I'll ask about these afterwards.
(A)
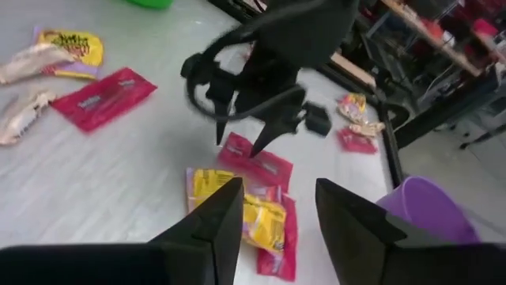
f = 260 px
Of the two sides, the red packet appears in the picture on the left.
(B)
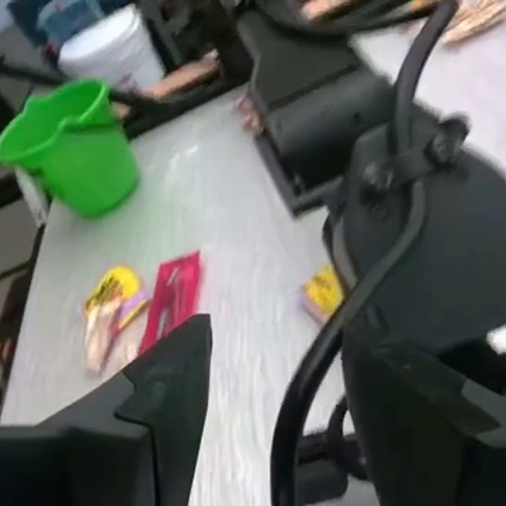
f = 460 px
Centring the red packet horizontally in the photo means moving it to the right.
